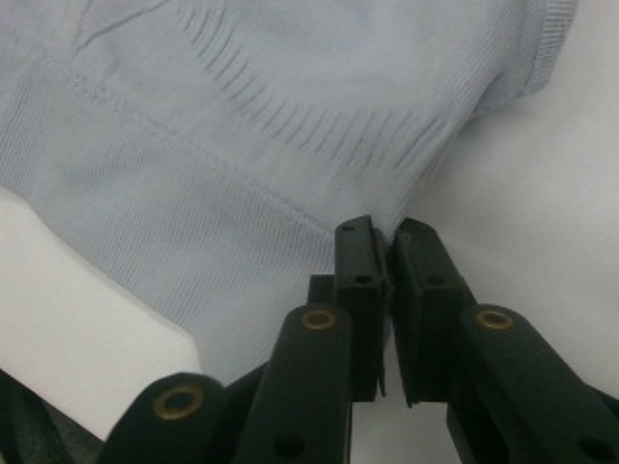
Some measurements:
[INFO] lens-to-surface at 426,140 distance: 11.3 centimeters.
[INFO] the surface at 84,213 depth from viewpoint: 16.6 centimeters.
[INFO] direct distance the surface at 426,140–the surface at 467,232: 4.3 centimeters.
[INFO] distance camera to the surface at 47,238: 17.4 centimeters.
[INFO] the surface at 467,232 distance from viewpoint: 14.1 centimeters.
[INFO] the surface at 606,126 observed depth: 14.4 centimeters.
